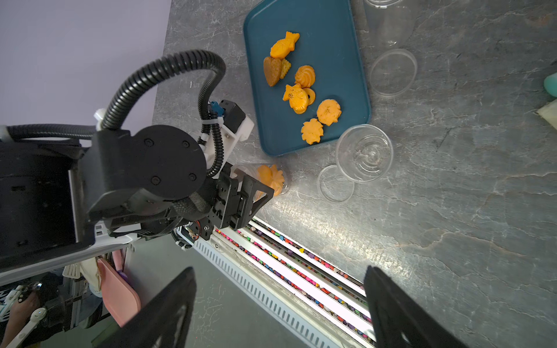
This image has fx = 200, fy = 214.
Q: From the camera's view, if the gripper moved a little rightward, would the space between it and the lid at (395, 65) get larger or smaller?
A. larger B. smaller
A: B
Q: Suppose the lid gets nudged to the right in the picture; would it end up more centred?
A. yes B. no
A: B
